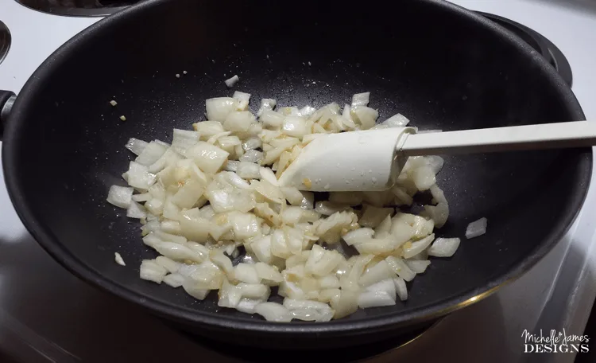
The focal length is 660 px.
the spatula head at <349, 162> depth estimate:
38.7 cm
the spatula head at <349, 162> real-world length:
8.3 cm
